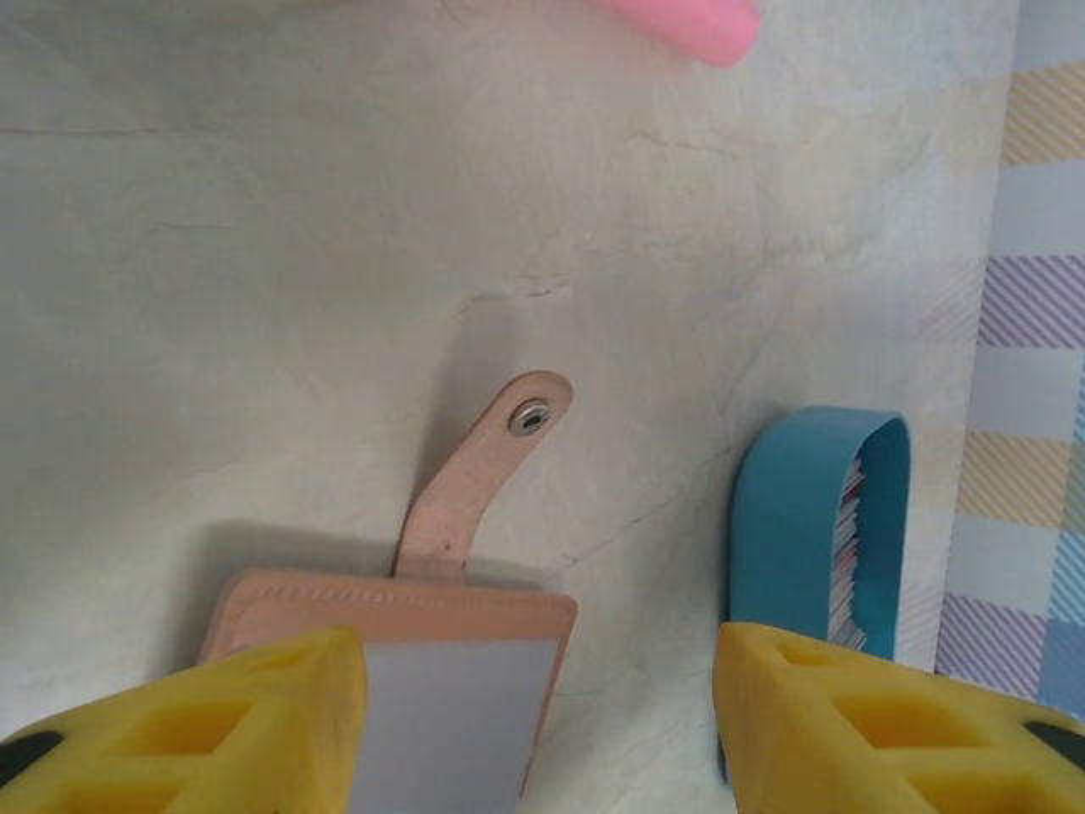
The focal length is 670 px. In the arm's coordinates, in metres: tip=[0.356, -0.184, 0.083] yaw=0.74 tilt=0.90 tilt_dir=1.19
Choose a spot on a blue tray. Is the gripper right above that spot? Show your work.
Blue tray: at (792, 475)
Where the gripper would land: (336, 576)
Offset right in the image ≈ 0.179 m
Offset up in the image ≈ -0.007 m (as if seen from straight overhead; perspective puts the point's pixel above the landing spot)
Image right, in the arm's axes = (cos(yaw), sin(yaw)) = (cos(0.74), sin(0.74)) = (0.738, 0.674)
Image up, in the arm's axes = (-sin(yaw), cos(yaw)) = (-0.674, 0.738)
Move = offset right × image right + offset up × image up = 0.179 × (0.738, 0.674) + (-0.007) × (-0.674, 0.738) = (0.137, 0.115) m
Target = tip + move = (0.356, -0.184) + (0.137, 0.115) = (0.493, -0.069) m
Distance to move = √(0.137² + 0.115²) = 0.179 m
Lined up (within 0.02 m)? 0.179 ≥ 0.02, so no
